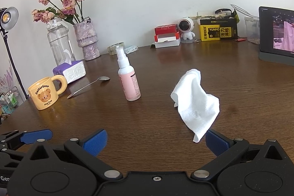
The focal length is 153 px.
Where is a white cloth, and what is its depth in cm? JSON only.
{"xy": [196, 101], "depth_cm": 24.3}
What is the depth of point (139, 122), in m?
0.26
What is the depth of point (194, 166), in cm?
16.7
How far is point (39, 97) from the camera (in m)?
0.36
